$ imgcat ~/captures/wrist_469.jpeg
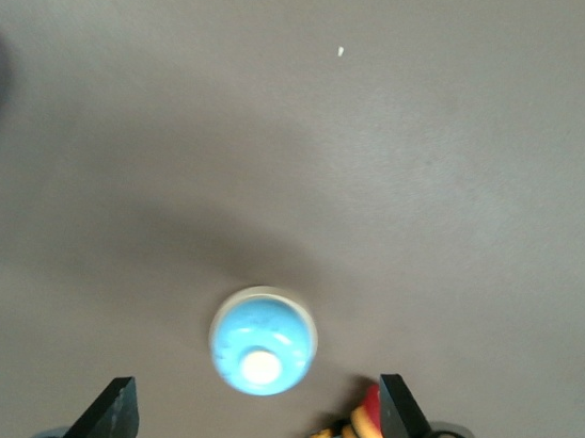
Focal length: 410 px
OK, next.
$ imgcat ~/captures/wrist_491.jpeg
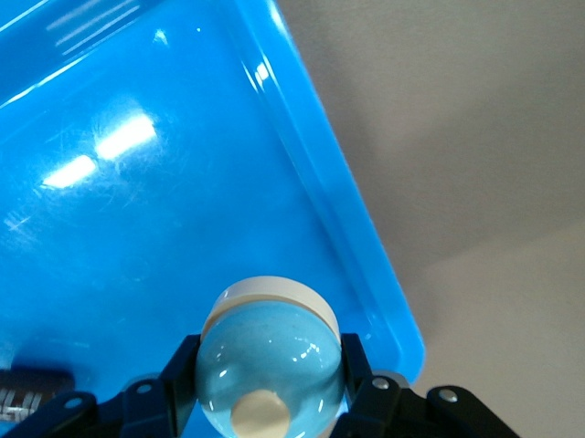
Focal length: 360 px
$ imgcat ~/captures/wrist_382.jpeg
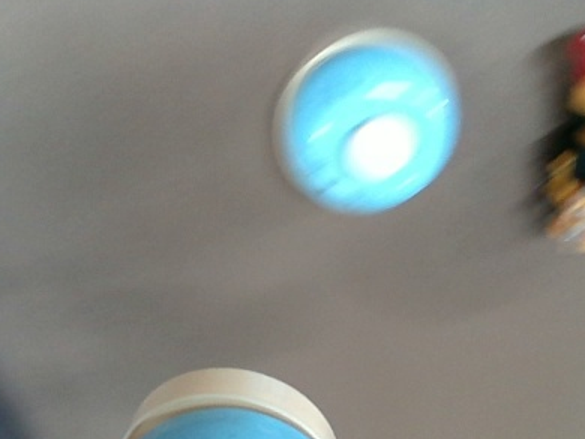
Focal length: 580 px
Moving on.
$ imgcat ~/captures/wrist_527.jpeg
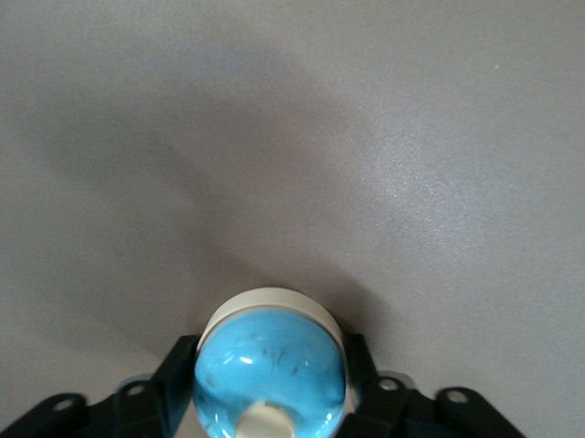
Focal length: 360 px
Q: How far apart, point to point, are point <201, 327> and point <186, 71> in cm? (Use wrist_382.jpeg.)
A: approx. 11.5 cm
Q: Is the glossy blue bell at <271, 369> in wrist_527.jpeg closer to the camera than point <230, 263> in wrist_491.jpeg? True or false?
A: true
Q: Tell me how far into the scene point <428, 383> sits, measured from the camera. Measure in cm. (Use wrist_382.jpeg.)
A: approx. 28.4 cm
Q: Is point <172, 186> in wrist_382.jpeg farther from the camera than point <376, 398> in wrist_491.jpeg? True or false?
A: true
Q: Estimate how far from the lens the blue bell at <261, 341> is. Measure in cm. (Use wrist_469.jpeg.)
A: approx. 22.5 cm
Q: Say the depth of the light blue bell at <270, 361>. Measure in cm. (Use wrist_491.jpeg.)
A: approx. 12.3 cm
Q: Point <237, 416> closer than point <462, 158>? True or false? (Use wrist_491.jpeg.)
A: true
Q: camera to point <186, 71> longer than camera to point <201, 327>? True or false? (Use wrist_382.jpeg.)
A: false
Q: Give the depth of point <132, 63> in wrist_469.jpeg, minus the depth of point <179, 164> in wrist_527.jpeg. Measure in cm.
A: 9.6 cm
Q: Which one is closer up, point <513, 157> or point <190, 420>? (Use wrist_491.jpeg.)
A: point <513, 157>
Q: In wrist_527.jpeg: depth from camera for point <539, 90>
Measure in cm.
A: approx. 13.1 cm
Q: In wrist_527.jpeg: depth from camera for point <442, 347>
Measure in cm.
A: approx. 15.4 cm
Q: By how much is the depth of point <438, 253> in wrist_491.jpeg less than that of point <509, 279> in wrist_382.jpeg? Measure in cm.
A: 5.4 cm
